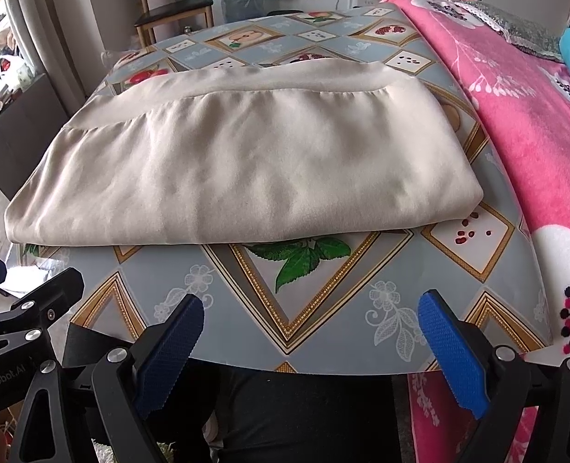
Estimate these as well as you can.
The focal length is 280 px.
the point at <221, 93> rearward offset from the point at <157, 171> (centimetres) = 4.2
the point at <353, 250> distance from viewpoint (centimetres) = 20.6
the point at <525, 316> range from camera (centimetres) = 15.1
